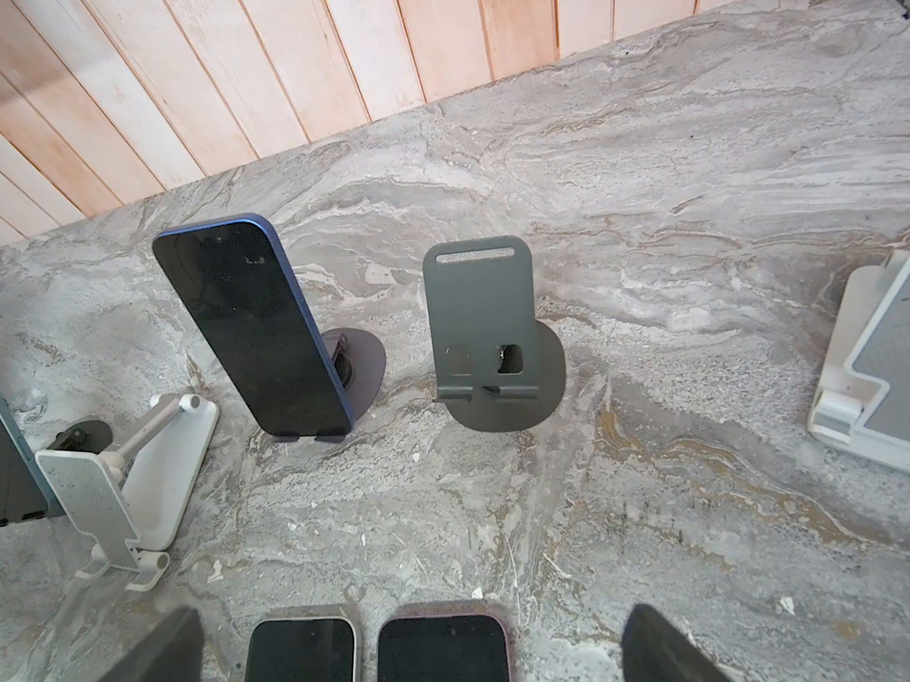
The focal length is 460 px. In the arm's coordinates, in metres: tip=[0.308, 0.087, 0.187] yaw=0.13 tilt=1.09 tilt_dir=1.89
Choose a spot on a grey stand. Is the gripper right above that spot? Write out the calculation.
Grey stand: pixel (500, 362)
Going straight down, the gripper lands at: (525, 667)
Gap right in the picture ≈ 0.014 m, after correcting for the viewing angle (in raw pixels, the point is left of the landing spot)
Gap up in the picture ≈ 0.134 m
Picture right, in the arm's axes = (cos(yaw), sin(yaw)) = (cos(0.13), sin(0.13)) = (0.992, 0.130)
Picture up, in the arm's axes = (-sin(yaw), cos(yaw)) = (-0.130, 0.992)
Move = gap right × picture right + gap up × picture up = 0.014 × (0.992, 0.130) + 0.134 × (-0.130, 0.992) = (-0.004, 0.135) m
Goal = tip + move = (0.308, 0.087) + (-0.004, 0.135) = (0.304, 0.222) m
Length of the move = √((-0.004)² + 0.135²) = 0.135 m
Lined up (within 0.02 m)? 0.135 ≥ 0.02, so no
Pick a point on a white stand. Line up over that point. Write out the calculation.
White stand: pixel (127, 518)
Going straight down, the gripper lands at: (525, 667)
Gap right in the picture ≈ -0.238 m
Gap up in the picture ≈ 0.084 m
Picture right, in the arm's axes = (cos(yaw), sin(yaw)) = (cos(0.13), sin(0.13)) = (0.992, 0.130)
Picture up, in the arm's axes = (-sin(yaw), cos(yaw)) = (-0.130, 0.992)
Move = gap right × picture right + gap up × picture up = -0.238 × (0.992, 0.130) + 0.084 × (-0.130, 0.992) = (-0.247, 0.052) m
Goal = tip + move = (0.308, 0.087) + (-0.247, 0.052) = (0.061, 0.139) m
Length of the move = √((-0.247)² + 0.052²) = 0.252 m
Lined up before moving (within 0.02 m)? 0.252 ≥ 0.02, so no
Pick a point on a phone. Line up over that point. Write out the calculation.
Phone: pixel (224, 261)
Going straight down, the gripper lands at: (525, 667)
Gap right in the picture ≈ -0.107 m
Gap up in the picture ≈ 0.165 m
Picture right, in the arm's axes = (cos(yaw), sin(yaw)) = (cos(0.13), sin(0.13)) = (0.992, 0.130)
Picture up, in the arm's axes = (-sin(yaw), cos(yaw)) = (-0.130, 0.992)
Move = gap right × picture right + gap up × picture up = -0.107 × (0.992, 0.130) + 0.165 × (-0.130, 0.992) = (-0.128, 0.150) m
Goal = tip + move = (0.308, 0.087) + (-0.128, 0.150) = (0.180, 0.237) m
Length of the move = √((-0.128)² + 0.150²) = 0.197 m
Lined up before moving (within 0.02 m)? 0.197 ≥ 0.02, so no
